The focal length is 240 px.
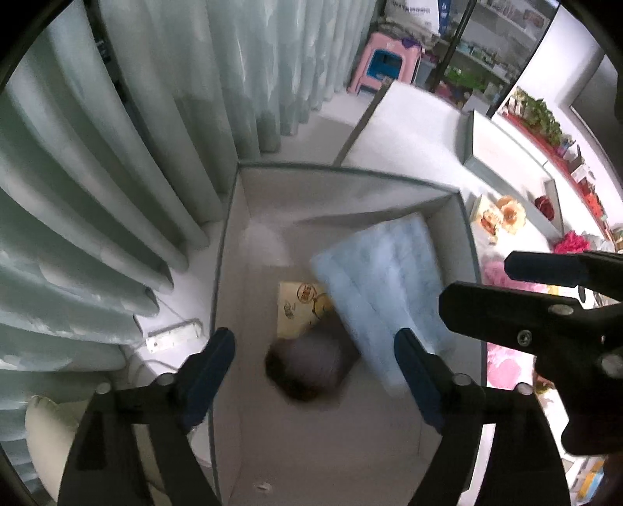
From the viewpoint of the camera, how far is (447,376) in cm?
7.0

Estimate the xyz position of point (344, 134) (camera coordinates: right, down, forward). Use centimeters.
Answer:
(15.8, -65.9, 107.0)

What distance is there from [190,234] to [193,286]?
0.182m

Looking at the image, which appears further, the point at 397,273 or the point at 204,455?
the point at 204,455

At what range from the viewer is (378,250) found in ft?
0.679

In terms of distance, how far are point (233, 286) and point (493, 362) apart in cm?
30.6

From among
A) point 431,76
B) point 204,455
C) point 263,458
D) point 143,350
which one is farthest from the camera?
point 431,76

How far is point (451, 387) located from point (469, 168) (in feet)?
1.344

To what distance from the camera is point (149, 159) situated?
0.398 m

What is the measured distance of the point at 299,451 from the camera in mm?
186

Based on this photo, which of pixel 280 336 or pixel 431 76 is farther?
pixel 431 76

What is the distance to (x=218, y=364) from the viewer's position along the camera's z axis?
90mm

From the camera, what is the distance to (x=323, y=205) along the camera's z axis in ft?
0.747

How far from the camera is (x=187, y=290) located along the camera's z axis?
0.761 meters

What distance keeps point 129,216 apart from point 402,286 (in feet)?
1.915

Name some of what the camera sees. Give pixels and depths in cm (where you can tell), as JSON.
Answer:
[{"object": "yellow printed card", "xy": [298, 308], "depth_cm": 21.5}, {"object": "light blue padded pack", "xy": [386, 280], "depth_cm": 20.1}, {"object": "dark knitted hat", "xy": [308, 368]}, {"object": "grey open box", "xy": [230, 249], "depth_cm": 16.9}]

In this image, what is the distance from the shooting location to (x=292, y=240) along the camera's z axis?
0.257 metres

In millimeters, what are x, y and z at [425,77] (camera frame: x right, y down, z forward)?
(766, -1294, 1125)
